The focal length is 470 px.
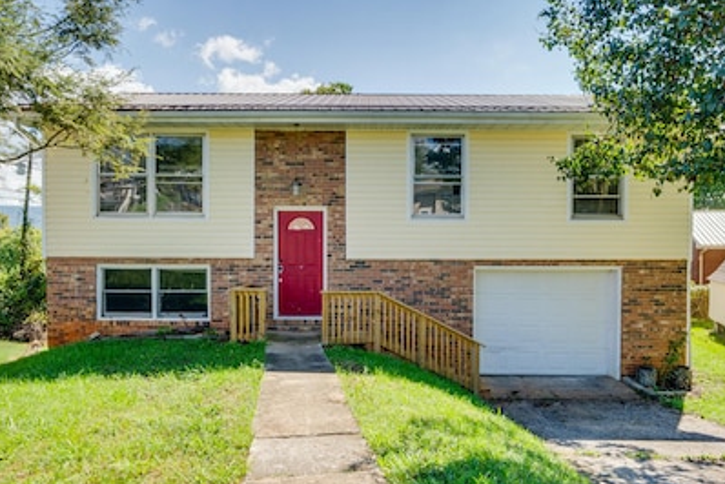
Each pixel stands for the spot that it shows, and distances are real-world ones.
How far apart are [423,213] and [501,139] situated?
7.46 ft

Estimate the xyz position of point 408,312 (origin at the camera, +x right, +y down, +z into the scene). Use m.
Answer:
(0.83, 1.26, 8.42)

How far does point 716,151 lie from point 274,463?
260 inches

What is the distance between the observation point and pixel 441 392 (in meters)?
6.92

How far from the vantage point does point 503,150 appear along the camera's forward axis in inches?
396

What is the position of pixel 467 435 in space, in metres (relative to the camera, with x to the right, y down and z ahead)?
(1.09, 2.03, 4.88)

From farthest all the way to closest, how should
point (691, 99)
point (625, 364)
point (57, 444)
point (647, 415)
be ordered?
point (625, 364), point (647, 415), point (691, 99), point (57, 444)

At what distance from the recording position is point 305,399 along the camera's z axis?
18.5 feet

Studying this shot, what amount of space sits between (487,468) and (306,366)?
3.63 m

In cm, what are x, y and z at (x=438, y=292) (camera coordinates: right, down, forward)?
(159, 107, 994)

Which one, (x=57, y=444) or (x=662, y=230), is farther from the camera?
(x=662, y=230)

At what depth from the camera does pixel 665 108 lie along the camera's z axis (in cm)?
652

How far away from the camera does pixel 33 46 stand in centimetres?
733

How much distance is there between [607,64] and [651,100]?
3.31 feet

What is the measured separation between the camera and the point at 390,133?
32.6 feet

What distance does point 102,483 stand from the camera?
351 cm

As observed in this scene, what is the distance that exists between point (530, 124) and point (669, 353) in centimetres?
563

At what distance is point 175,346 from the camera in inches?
330

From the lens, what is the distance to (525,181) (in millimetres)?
10044

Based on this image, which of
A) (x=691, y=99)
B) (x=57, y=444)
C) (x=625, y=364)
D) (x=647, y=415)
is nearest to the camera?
(x=57, y=444)

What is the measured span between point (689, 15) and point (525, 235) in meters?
5.27

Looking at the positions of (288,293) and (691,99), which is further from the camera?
(288,293)
